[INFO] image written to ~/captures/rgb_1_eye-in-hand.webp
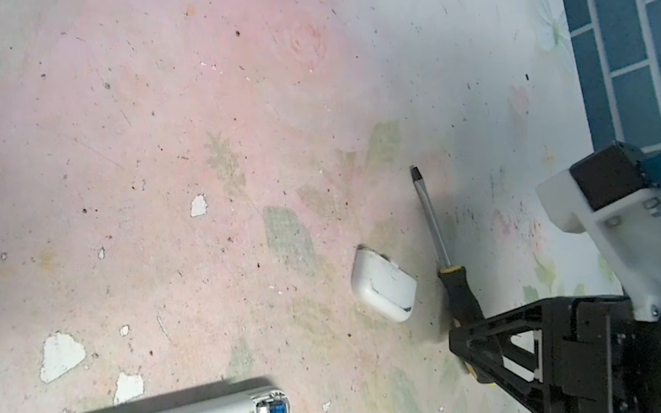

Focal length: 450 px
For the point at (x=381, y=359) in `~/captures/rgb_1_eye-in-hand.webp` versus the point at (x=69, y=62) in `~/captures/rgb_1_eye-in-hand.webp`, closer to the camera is the point at (x=69, y=62) in `~/captures/rgb_1_eye-in-hand.webp`.
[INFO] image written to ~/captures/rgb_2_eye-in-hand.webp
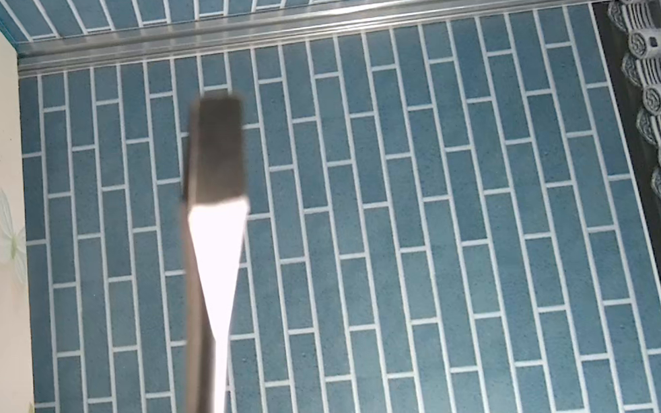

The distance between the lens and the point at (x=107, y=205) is sixty centimetres.
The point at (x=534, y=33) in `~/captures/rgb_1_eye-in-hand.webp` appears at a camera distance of fifty-eight centimetres.
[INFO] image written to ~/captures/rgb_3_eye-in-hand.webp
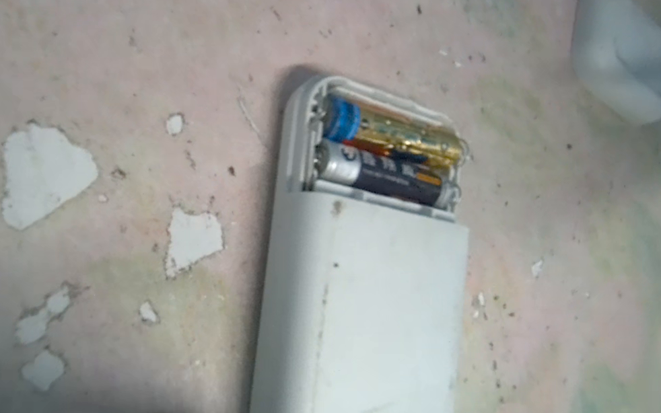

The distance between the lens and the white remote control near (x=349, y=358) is eleven centimetres.
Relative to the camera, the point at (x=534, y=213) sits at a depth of nineteen centimetres.
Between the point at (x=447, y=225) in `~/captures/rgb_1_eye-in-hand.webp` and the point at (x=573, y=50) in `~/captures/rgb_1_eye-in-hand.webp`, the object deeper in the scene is the point at (x=573, y=50) in `~/captures/rgb_1_eye-in-hand.webp`.
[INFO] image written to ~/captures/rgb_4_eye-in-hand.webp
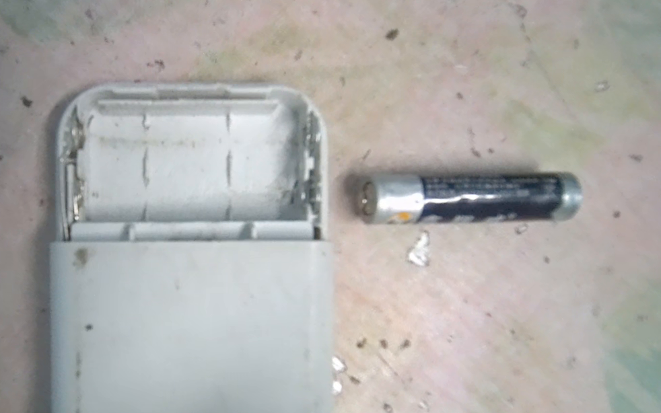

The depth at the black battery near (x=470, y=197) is ten centimetres.
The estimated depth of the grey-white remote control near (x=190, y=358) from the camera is eight centimetres.
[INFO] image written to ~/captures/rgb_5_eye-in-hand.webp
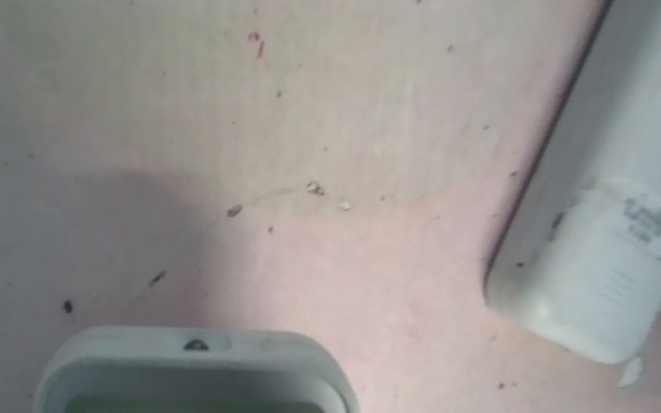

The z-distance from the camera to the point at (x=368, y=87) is twelve centimetres.
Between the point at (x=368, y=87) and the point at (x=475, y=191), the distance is five centimetres.
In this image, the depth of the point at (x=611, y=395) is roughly twenty centimetres.
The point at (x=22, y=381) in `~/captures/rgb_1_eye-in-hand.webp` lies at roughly sixteen centimetres from the camera.
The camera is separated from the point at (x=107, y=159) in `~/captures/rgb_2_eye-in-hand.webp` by sixty-one centimetres.
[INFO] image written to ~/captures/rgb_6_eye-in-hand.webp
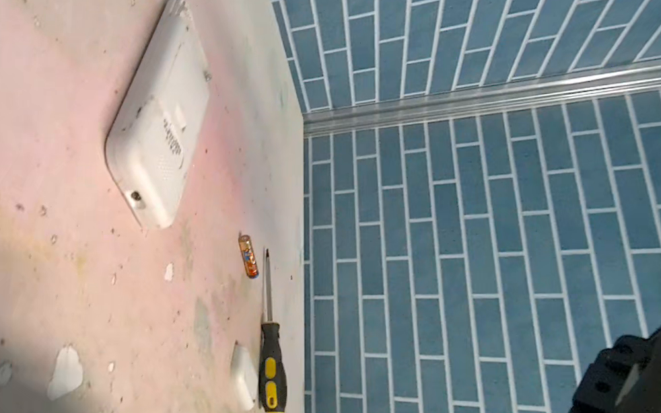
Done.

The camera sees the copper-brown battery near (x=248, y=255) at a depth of forty centimetres.
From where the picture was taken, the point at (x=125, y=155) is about eighteen centimetres away.
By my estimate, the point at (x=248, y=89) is forty-six centimetres from the camera.
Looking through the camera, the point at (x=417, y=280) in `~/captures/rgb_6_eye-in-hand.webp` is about eighty-four centimetres away.
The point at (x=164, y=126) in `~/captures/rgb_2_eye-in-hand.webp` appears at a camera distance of sixty-four centimetres.
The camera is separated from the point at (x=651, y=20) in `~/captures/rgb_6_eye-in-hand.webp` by eighty-one centimetres.
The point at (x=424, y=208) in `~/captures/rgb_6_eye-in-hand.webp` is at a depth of eighty-nine centimetres.
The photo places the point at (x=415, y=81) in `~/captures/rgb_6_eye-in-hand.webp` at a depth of eighty-eight centimetres.
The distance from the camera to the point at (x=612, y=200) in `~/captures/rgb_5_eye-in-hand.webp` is fifteen centimetres.
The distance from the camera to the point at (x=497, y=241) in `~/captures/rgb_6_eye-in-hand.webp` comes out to eighty-five centimetres.
